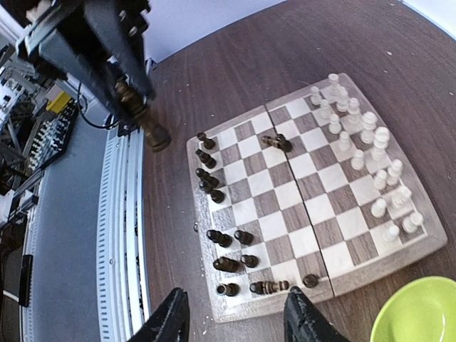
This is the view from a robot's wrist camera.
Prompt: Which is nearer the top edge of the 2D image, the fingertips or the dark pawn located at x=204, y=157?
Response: the dark pawn located at x=204, y=157

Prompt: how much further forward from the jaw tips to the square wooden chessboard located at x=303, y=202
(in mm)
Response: about 175 mm

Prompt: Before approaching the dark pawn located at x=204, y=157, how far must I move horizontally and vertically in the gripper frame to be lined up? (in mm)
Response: 40 mm to the left and 31 mm down

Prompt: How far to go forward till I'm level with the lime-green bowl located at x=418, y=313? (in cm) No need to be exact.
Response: about 3 cm

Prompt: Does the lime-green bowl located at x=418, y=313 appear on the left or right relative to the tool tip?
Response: right

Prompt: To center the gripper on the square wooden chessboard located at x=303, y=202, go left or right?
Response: right

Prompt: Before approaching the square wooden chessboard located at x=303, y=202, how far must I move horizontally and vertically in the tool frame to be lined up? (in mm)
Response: 82 mm to the right and 60 mm down

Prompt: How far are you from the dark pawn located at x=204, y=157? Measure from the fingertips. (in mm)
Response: about 254 mm

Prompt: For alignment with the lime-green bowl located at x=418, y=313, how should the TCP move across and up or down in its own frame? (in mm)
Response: 200 mm to the right and 126 mm down

